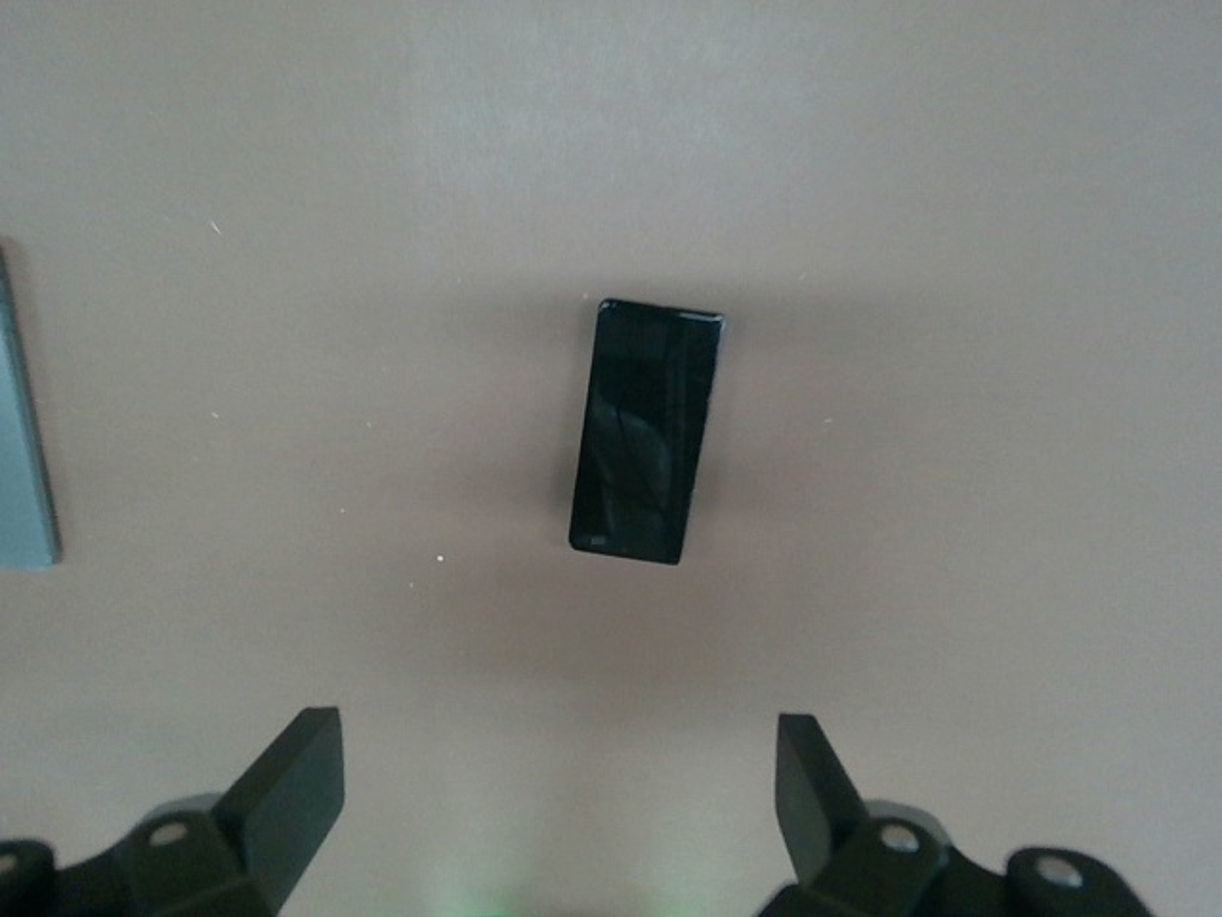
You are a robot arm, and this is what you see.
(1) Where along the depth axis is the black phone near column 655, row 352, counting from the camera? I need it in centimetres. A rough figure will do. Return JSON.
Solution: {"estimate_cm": 42}
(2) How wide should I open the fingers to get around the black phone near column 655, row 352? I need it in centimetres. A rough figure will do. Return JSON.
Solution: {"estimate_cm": 7}
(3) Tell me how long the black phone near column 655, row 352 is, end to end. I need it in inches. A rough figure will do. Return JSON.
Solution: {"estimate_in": 6}
